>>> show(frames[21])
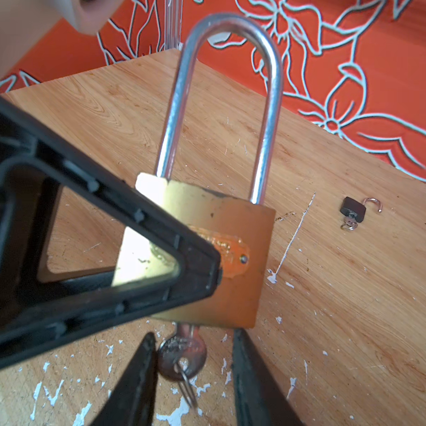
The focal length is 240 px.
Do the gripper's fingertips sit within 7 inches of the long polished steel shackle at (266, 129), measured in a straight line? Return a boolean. True
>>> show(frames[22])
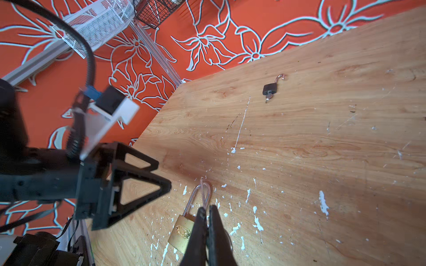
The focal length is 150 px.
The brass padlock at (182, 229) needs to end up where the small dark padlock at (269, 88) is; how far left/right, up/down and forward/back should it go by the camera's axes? 8.0 inches to the right; 10.4 inches up; 4.6 inches forward.
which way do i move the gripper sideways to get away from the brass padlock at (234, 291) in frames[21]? Left.
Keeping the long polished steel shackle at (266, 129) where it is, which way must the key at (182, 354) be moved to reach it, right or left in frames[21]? Right.
